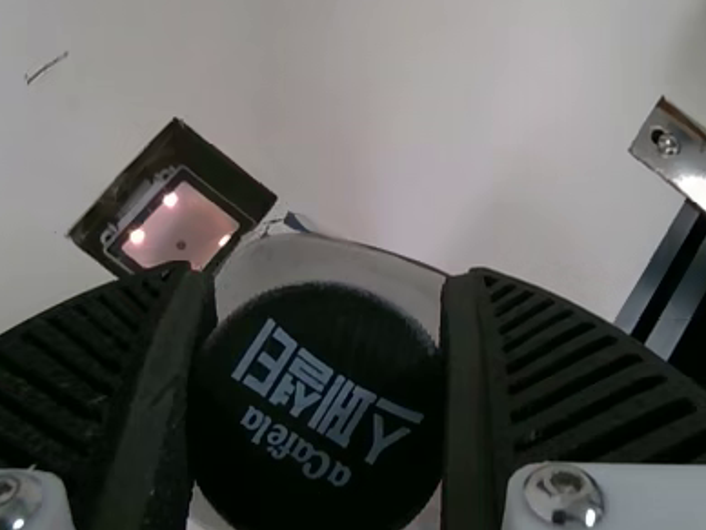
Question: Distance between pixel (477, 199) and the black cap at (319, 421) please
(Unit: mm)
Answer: 247 mm

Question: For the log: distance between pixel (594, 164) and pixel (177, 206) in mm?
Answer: 203 mm

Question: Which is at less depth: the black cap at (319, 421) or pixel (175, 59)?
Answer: The black cap at (319, 421)

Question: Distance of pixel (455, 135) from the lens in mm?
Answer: 339 mm

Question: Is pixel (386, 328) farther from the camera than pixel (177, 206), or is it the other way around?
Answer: Pixel (177, 206)

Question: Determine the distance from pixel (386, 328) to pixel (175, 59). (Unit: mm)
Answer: 253 mm

